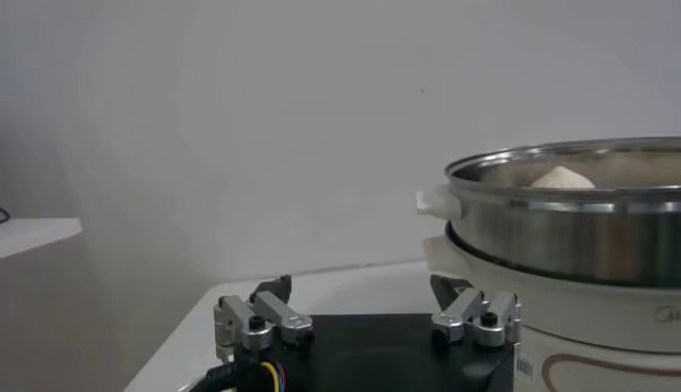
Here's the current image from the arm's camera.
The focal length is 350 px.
Next, the distance between the spot at pixel 346,175 and the steamer at 564,230. Use m.
Answer:
Approximately 0.456m.
Is the spot at pixel 521,84 more than 1.5m from where the picture was taken?
Answer:
No.
How much distance separates the camera from the steamer at 564,230? Use m.
Answer:
Approximately 0.259m.
